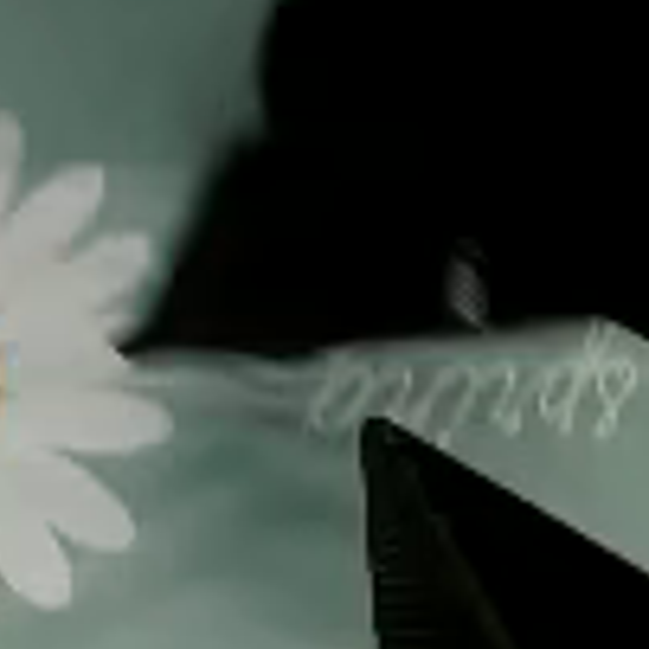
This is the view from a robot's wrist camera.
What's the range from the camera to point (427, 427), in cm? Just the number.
37.1
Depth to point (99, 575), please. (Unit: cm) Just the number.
33.2
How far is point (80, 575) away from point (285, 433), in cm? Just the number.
5.7
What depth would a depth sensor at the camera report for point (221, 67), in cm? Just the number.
34.0
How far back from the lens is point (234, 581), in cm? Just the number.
34.8
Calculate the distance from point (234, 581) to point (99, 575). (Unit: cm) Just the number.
3.3
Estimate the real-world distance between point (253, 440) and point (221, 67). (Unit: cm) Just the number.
8.4
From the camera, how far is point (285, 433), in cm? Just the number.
35.2
